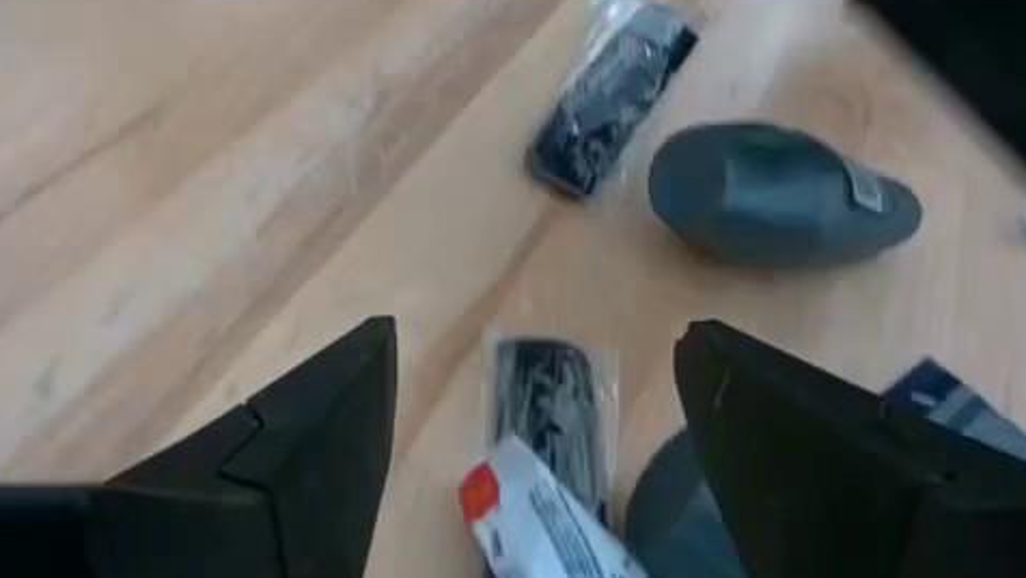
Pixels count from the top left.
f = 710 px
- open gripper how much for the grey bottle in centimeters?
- About 4.3 centimetres.
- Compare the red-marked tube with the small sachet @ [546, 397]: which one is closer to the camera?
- The red-marked tube.
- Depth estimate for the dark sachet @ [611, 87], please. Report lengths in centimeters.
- About 27.1 centimetres.
